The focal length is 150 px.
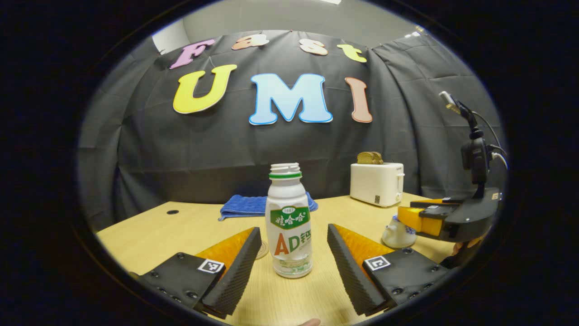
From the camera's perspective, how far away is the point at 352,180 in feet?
1.919

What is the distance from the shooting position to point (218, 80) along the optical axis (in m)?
0.549

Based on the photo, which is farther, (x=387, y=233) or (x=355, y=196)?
(x=355, y=196)

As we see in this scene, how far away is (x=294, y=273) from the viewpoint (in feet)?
0.533

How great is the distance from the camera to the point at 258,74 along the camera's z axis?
1.882 feet

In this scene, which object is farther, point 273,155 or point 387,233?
point 273,155

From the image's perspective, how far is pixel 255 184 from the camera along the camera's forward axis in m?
0.605

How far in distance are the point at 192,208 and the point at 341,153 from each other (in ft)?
2.423

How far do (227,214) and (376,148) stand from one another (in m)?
0.794

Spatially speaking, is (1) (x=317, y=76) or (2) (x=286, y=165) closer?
(2) (x=286, y=165)

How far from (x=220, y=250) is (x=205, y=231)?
0.339 metres

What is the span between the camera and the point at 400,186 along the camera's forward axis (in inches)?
16.01

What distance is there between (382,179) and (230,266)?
0.500 metres

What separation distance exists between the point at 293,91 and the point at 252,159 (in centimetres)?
40.5

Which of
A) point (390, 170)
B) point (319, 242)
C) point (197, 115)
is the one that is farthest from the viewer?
point (197, 115)

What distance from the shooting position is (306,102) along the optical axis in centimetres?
60.1

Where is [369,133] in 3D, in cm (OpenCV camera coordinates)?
(43.2, -19.9, 67.6)

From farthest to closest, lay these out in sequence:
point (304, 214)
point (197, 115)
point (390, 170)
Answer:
point (197, 115) → point (390, 170) → point (304, 214)

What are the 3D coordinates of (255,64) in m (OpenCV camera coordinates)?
(-0.176, -0.612, 0.570)

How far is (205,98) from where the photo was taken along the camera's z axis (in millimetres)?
542

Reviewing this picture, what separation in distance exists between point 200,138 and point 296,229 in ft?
2.015

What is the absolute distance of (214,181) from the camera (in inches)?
22.75

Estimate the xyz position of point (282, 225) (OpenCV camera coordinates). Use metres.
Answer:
(-0.008, 0.075, 0.149)
